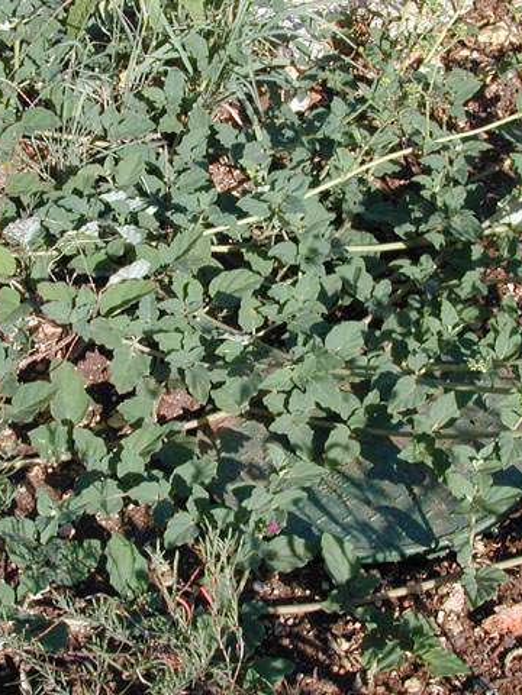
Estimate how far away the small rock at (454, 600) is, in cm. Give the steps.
Opposite edges: (456, 584), (456, 614)
Real size ≈ 8.2 cm
Size in the image = 614 - 584 = 30 px
Focal length ≈ 930 px
Distance from the camera = focal length × real size / size in the image = 930 × 8.2 / 30 = 254.2 cm
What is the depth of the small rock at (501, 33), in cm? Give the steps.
Opposite edges: (477, 40), (519, 30)
Real size ≈ 19.1 cm
Size in the image = √((519 - 477)² + (40 - 30)²) = 43 px
Distance from the camera = focal length × real size / size in the image = 930 × 19.1 / 43 = 413.1 cm
